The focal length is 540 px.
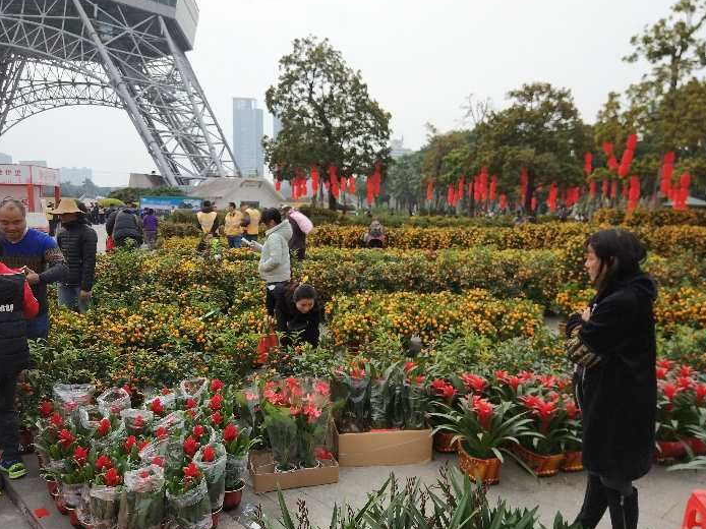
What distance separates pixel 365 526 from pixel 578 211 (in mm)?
52643

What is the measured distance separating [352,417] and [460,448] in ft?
2.65

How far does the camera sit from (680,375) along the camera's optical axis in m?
4.28

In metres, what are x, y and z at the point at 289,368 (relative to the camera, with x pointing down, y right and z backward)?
(0.91, -0.55, -4.69)

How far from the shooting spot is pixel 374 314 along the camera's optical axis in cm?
656

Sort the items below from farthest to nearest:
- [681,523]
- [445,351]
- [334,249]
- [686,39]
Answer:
[686,39]
[334,249]
[445,351]
[681,523]

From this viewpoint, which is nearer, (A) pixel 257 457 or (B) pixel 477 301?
(A) pixel 257 457

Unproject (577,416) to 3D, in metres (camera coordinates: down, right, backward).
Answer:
(1.07, 1.58, -3.78)

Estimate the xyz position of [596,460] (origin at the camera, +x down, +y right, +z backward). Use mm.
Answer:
(894, 1112, -2449)

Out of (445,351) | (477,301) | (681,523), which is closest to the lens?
(681,523)

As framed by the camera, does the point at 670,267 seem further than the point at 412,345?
Yes

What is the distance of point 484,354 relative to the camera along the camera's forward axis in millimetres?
4822

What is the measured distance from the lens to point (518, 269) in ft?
29.1

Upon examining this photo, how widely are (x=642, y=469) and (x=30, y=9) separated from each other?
63.2 meters

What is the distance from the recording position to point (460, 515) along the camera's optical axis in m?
2.23

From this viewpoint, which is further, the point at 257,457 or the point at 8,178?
the point at 8,178

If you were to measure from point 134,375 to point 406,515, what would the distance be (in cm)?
283

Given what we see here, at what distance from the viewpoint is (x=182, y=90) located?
54.4 meters

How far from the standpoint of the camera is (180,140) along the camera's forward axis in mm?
53102

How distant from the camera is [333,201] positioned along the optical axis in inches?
1125

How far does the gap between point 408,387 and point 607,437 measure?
1.68 metres

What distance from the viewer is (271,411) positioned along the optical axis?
11.4ft

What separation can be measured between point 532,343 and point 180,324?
366cm
